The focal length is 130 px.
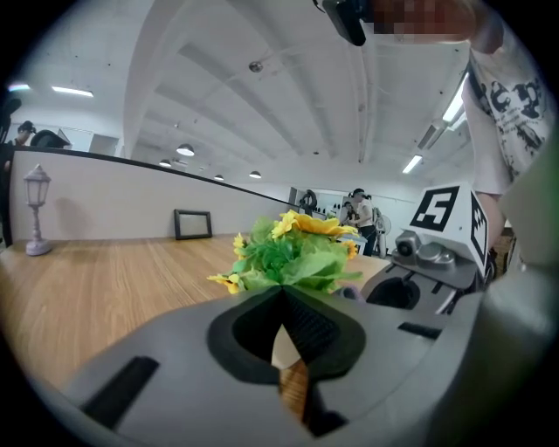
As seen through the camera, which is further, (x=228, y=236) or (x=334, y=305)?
(x=228, y=236)

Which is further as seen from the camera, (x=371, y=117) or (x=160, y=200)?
(x=371, y=117)

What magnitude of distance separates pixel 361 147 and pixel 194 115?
5.402 metres

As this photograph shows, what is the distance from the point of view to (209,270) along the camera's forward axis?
27.2cm

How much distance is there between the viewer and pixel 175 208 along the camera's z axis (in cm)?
41.7

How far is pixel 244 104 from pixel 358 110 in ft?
9.574

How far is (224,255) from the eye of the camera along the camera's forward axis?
37.6cm

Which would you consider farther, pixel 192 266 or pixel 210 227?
pixel 210 227

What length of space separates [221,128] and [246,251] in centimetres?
516.0

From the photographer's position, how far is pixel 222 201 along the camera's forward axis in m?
0.599

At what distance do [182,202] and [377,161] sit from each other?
20.237ft

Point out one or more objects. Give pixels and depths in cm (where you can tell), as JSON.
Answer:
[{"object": "foliage", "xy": [292, 253], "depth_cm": 13.1}, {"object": "small white lantern", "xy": [36, 210]}]

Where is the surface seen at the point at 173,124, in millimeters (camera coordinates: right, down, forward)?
(-3481, -3175, 2963)

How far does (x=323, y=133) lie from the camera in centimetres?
365.4

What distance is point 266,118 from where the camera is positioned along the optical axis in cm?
332.5

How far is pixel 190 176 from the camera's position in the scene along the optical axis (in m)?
0.447

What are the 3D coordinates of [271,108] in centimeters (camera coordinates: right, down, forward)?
(-25.8, -315.2, 298.8)

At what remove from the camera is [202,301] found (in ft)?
0.560
